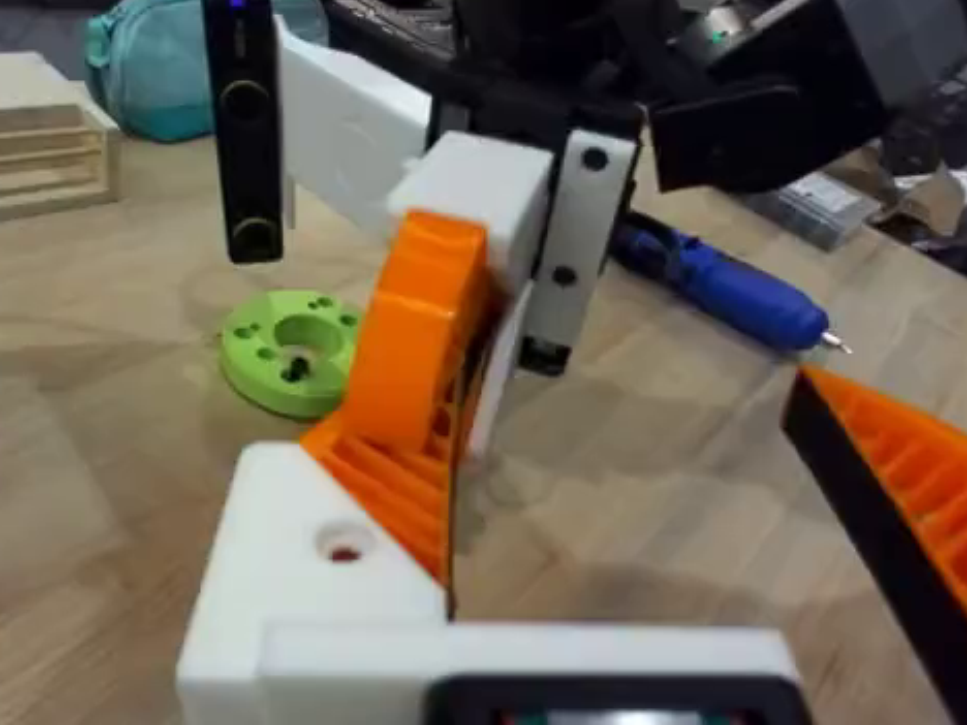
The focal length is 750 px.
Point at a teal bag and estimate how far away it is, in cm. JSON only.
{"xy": [147, 81], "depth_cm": 53.4}
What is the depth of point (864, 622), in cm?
38.1
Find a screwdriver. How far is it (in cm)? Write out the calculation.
Pixel: (749, 300)
Edge pixels: (717, 319), (747, 264)
Span in pixels = √((747 − 717)² + (319 − 264)²) = 63 px
Real span ≈ 4.6 cm
Distance from the camera = focal length × real span ÷ span in pixels = 750 × 4.6 ÷ 63 = 54.8 cm
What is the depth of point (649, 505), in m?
0.405
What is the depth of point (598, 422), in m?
0.448
